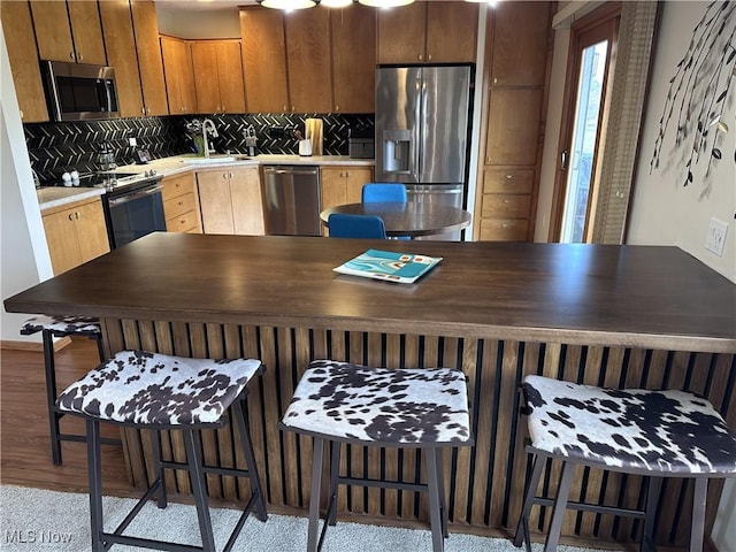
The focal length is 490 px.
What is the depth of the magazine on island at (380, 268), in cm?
172.1
